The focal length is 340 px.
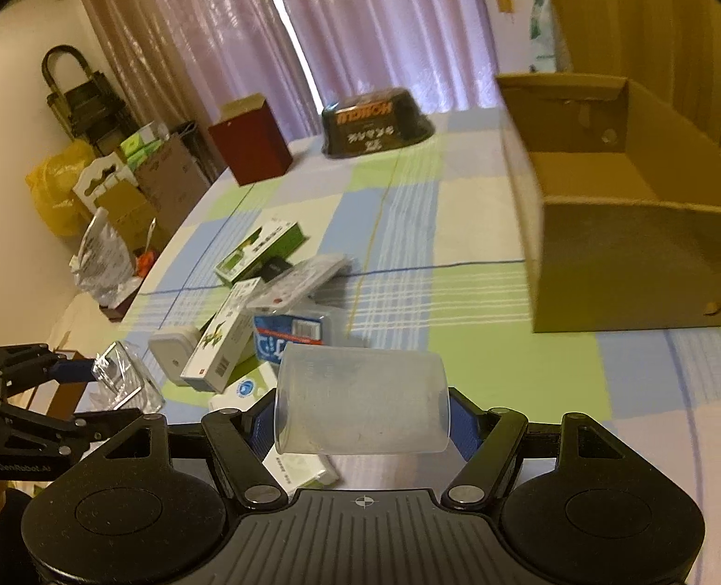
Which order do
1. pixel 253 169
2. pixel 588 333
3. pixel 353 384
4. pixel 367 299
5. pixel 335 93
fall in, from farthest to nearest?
pixel 335 93, pixel 253 169, pixel 367 299, pixel 588 333, pixel 353 384

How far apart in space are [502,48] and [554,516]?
4.498 ft

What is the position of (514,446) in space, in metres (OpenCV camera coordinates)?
(0.038, 0.038, 0.074)

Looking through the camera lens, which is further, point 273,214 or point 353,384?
point 273,214

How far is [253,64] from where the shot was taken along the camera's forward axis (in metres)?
1.27

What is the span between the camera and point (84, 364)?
0.639 ft

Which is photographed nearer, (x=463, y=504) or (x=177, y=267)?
(x=463, y=504)

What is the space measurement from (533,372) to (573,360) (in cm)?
3.5

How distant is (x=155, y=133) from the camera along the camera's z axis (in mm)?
1214

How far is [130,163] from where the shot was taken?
99.2 cm

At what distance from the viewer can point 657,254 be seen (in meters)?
0.17

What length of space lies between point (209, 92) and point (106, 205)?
763 millimetres

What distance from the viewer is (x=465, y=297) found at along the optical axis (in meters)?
0.31

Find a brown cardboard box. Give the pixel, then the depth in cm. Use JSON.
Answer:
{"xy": [634, 250], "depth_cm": 17.3}

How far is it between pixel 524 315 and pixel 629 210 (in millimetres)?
139

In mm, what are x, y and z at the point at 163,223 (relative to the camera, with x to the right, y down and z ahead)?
(-722, -262, 1120)

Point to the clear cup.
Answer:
(360, 398)

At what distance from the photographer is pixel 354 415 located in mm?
123

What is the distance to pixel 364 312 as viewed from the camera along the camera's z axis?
0.33 meters

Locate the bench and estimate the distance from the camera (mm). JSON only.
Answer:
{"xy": [458, 361], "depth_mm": 266}
